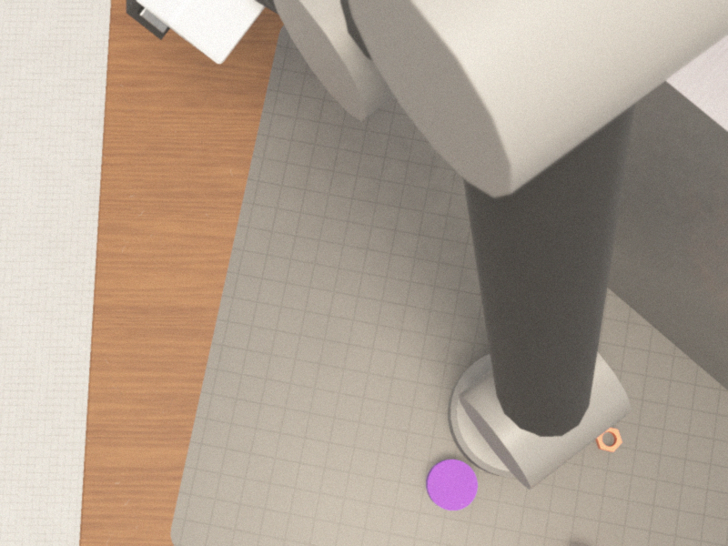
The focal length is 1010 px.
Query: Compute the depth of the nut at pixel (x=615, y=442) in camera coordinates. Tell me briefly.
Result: Estimated at 72.6 cm.
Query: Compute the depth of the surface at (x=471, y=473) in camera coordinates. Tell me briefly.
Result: Estimated at 70.7 cm.
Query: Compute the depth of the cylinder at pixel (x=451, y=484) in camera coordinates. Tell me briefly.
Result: Estimated at 70.5 cm.
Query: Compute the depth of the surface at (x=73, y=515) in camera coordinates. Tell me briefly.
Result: Estimated at 138.6 cm.
